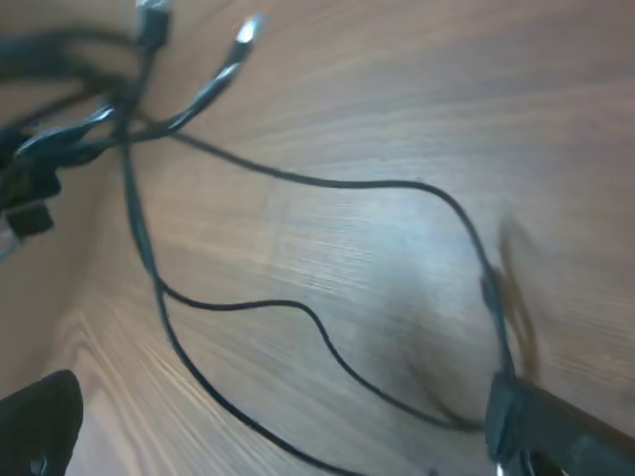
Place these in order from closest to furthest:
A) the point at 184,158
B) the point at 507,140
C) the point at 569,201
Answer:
1. the point at 569,201
2. the point at 507,140
3. the point at 184,158

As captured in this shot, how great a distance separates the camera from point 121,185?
80.1cm

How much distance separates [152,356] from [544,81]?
48.7 cm

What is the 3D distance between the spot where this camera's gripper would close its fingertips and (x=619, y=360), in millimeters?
177

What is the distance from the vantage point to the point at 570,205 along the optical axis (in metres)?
0.23

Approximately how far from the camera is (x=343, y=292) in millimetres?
328

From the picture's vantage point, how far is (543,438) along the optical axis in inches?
3.13

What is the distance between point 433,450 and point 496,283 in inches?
3.97

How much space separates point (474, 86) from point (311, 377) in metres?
0.24

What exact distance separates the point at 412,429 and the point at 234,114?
1.390 feet

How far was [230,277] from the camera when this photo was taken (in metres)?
0.44

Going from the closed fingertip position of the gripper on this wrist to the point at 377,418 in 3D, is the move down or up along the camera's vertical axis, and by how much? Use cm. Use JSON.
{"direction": "down", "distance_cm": 8.1}

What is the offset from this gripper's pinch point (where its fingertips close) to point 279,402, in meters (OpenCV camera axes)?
(-0.024, 0.097, 0.247)

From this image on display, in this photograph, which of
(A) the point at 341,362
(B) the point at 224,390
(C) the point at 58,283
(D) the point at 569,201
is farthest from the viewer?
(C) the point at 58,283

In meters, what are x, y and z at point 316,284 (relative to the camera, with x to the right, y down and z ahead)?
(-0.001, 0.038, 0.350)

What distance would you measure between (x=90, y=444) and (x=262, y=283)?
40.7 cm

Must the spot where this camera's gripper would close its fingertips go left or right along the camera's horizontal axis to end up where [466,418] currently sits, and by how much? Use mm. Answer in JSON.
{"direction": "right", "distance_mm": 87}

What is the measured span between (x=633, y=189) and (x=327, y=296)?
0.20m

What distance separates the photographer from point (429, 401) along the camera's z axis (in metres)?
0.26

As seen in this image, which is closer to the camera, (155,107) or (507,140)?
(507,140)

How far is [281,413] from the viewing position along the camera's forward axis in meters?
0.34

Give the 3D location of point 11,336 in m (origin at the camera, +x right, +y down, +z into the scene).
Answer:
(-0.620, 0.200, 0.826)

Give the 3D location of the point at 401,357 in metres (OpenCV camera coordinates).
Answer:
(0.053, 0.076, 0.277)

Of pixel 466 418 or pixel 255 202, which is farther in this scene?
pixel 255 202

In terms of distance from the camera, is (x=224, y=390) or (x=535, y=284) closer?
(x=535, y=284)

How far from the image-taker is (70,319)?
31.67 inches

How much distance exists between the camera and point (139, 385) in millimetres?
523
